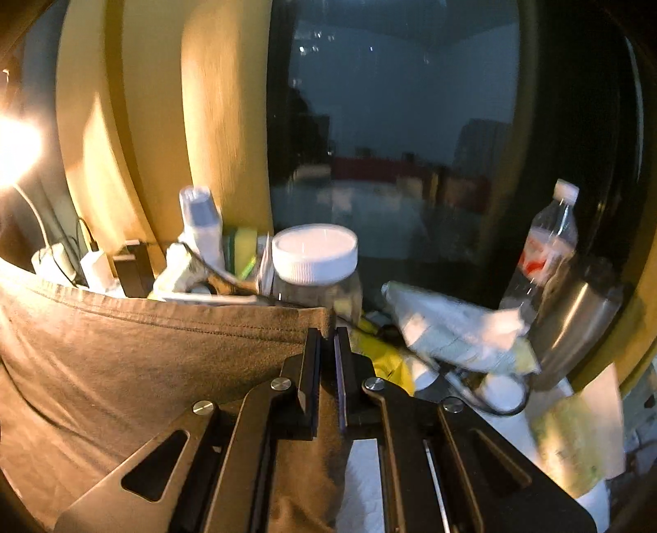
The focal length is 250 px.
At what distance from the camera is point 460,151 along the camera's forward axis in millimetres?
285

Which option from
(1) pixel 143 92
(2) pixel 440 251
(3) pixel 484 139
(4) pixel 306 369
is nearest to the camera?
(4) pixel 306 369

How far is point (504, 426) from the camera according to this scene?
0.571 ft

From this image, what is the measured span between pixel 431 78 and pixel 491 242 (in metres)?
0.27

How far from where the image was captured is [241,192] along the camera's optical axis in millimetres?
210

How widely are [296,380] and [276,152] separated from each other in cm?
24.0

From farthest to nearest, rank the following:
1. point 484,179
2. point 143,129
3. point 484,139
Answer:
point 484,179 → point 484,139 → point 143,129

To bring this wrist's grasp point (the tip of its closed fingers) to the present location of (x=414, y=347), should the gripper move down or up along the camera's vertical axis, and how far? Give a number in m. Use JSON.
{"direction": "down", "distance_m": 0.026}

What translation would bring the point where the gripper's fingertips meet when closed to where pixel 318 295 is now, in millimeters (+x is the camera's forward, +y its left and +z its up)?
(49, 6, 16)

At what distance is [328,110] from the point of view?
0.24 metres

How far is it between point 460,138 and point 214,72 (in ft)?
1.00

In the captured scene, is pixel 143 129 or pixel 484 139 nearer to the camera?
pixel 143 129

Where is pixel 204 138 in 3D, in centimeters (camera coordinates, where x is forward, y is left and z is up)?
(17.7, 10.3, 11.0)

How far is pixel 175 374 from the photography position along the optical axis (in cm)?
11.4

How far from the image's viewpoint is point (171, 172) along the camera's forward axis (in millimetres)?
241

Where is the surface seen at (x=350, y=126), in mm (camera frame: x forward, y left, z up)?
(257, -30, 162)

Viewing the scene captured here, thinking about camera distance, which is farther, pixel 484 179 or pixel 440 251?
pixel 440 251

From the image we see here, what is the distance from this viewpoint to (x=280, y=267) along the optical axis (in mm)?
176

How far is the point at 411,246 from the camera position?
361 millimetres

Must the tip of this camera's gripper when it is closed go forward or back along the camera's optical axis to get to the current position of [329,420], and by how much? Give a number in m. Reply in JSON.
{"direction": "back", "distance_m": 0.035}

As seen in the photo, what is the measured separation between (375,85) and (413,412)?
1.019ft

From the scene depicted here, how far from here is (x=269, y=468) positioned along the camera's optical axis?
4.6cm

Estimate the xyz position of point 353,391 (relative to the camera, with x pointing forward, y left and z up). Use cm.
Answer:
(7.4, -0.9, -4.0)

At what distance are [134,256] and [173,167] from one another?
0.395 ft

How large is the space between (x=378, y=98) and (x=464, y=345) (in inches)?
10.95

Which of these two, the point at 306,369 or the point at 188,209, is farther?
the point at 188,209

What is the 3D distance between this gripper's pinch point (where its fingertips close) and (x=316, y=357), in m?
0.04
